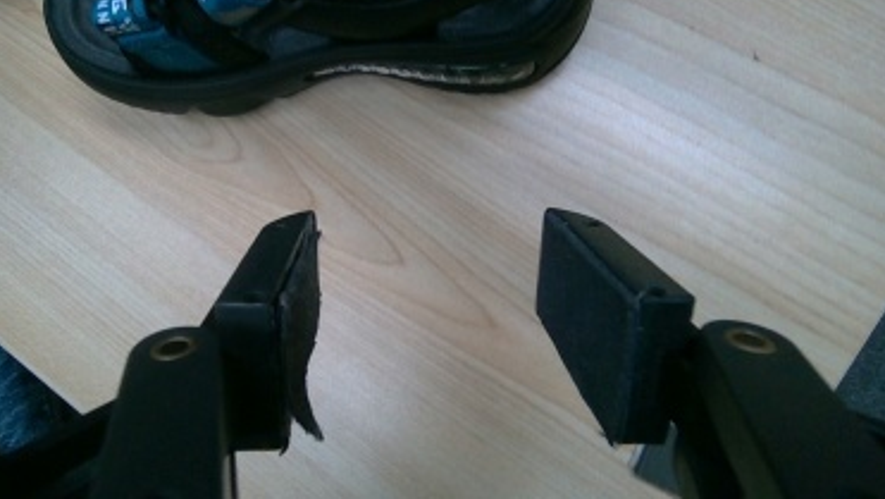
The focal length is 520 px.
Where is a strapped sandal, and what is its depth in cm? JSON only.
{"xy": [292, 1], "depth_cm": 13.0}
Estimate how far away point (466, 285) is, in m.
0.19
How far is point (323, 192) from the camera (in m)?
0.20
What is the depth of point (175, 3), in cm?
15.5
